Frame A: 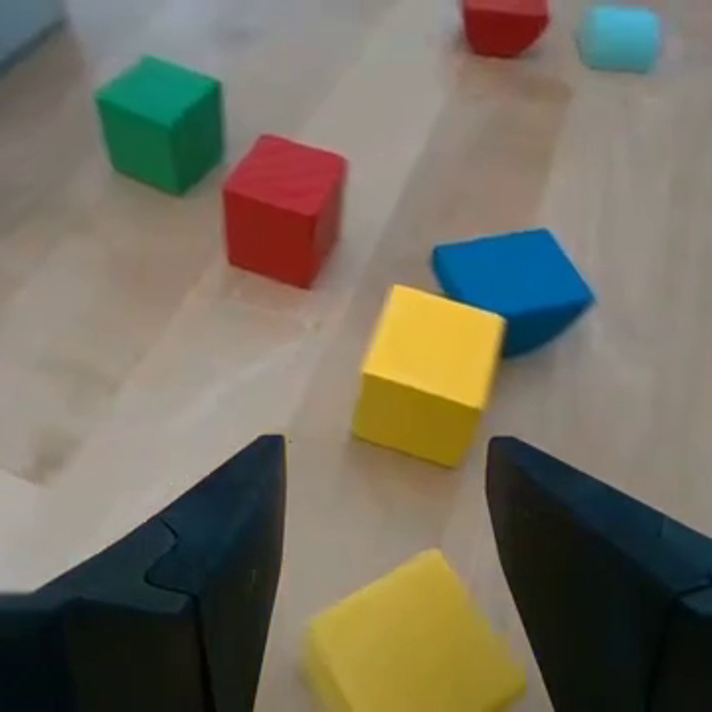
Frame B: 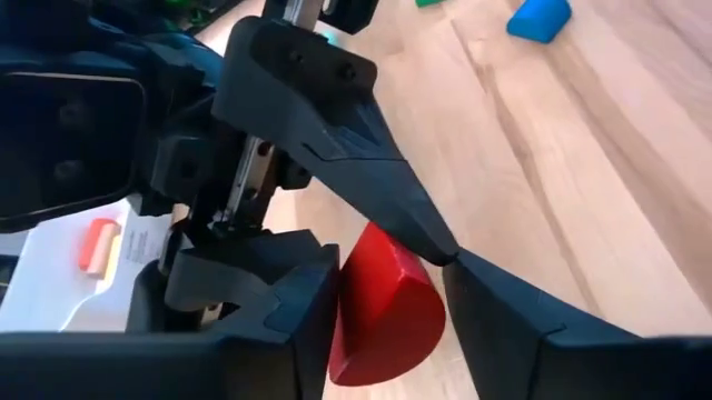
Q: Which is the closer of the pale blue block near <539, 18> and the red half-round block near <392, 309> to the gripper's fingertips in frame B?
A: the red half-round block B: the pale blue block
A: A
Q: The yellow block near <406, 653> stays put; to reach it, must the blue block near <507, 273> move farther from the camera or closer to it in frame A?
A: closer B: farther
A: A
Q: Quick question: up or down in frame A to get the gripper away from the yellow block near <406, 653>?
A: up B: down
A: A
